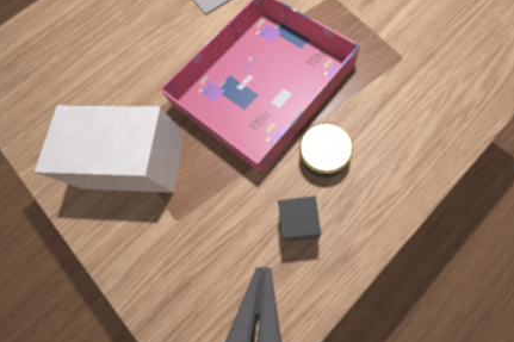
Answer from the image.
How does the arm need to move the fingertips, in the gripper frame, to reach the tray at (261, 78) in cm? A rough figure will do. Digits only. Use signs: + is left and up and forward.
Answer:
[+3, +9, +44]
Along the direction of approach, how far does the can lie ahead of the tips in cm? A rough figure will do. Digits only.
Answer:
30
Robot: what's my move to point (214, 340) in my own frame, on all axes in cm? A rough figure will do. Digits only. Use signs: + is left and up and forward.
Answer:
[+9, -26, +17]
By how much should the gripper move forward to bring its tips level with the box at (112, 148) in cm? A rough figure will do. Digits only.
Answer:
27
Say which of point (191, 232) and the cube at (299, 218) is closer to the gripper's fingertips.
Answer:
cube at (299, 218)
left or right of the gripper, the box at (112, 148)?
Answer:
left
